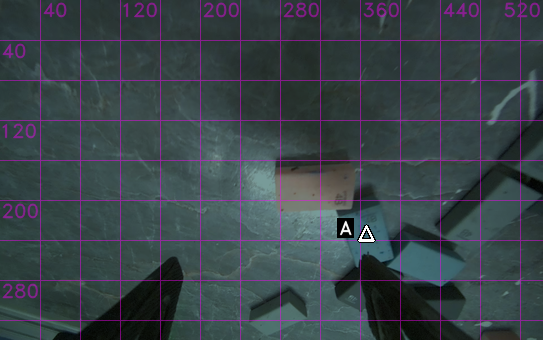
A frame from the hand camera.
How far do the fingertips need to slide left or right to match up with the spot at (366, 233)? Estimate: 5.8 cm right.
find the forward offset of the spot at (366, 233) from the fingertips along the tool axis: About 2.3 cm along the axis.
